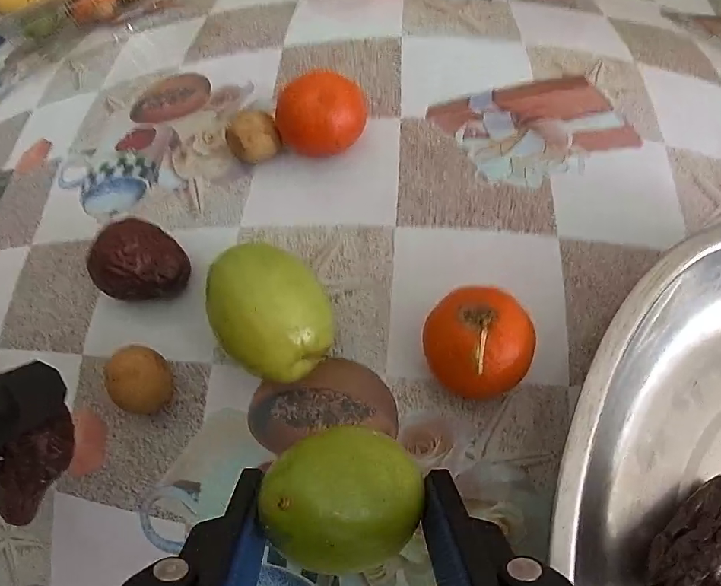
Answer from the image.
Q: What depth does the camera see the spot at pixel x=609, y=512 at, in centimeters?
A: 12.6 cm
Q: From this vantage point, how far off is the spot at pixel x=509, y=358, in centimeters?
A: 12.9 cm
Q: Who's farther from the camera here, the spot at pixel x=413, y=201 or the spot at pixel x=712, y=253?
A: the spot at pixel x=413, y=201
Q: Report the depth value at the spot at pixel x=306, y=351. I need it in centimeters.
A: 13.9 cm
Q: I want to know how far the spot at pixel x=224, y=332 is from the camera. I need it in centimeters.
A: 14.1 cm
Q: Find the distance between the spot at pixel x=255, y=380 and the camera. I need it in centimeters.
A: 16.3 cm
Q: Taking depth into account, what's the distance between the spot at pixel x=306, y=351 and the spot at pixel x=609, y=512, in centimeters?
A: 11.3 cm
